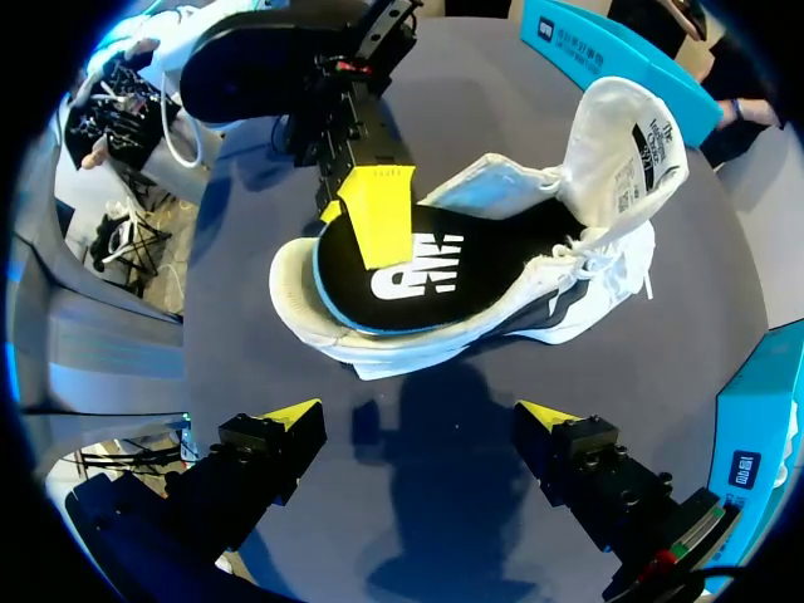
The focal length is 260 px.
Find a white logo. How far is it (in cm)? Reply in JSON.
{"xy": [400, 282], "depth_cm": 10.3}
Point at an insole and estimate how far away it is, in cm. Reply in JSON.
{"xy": [470, 258], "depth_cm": 11.2}
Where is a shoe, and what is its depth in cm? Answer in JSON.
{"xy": [498, 266], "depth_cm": 11.5}
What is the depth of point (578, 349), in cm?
19.2
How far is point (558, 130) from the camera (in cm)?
24.5
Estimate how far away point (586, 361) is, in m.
0.19
